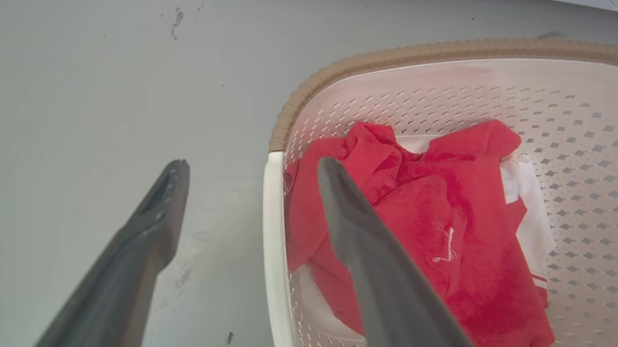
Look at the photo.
what is distance of the spot at 253,30 to the camera
Answer in a sentence.
Answer: The distance between the lens and the spot at 253,30 is 39.4 centimetres.
Out of the spot at 433,69 and the spot at 569,243, which one is the farther away? Answer in a sentence.
Answer: Comparing how far the spot at 433,69 and the spot at 569,243 are from the camera, the farther is the spot at 569,243.
The spot at 474,120 is how far from the camera? Answer in a sentence.
Answer: The distance from the camera to the spot at 474,120 is 34.1 centimetres.
